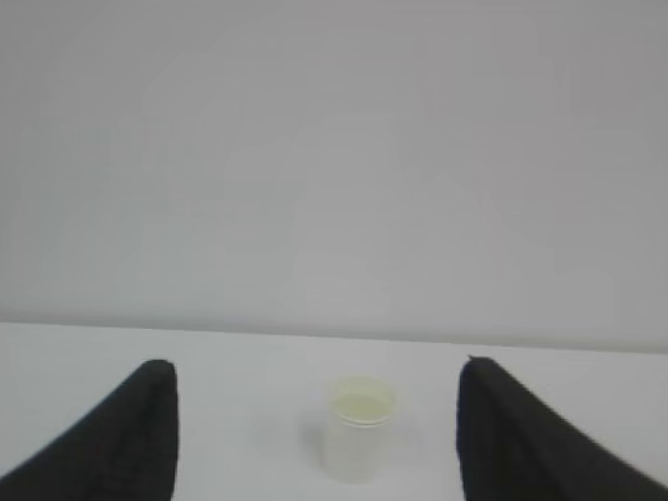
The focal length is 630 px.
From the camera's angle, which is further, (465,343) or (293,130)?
(465,343)

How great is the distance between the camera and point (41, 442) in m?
0.515

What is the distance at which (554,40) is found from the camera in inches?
22.39

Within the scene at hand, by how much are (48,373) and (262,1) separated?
395 mm

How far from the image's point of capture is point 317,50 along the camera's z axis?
0.560 m

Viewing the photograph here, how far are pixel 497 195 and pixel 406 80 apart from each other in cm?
15.1

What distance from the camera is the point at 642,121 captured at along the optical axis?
1.999ft

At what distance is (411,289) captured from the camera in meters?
0.679

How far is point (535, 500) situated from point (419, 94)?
53.1 cm

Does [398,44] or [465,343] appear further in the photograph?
[465,343]

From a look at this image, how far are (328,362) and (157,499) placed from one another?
0.556 m

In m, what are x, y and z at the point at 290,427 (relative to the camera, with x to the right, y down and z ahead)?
(-0.038, 0.156, 0.561)

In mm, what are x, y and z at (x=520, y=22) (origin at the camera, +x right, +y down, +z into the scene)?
(163, -199, 560)

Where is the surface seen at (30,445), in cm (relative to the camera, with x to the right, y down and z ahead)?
(-24.7, 15.8, 51.1)

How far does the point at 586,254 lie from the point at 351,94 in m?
0.301

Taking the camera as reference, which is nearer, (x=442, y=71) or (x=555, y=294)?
(x=442, y=71)

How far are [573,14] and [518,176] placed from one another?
0.151 meters

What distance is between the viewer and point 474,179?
2.051 ft

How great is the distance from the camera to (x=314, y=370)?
2.099ft

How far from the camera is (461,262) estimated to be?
0.667 metres

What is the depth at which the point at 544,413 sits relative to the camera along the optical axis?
97 mm
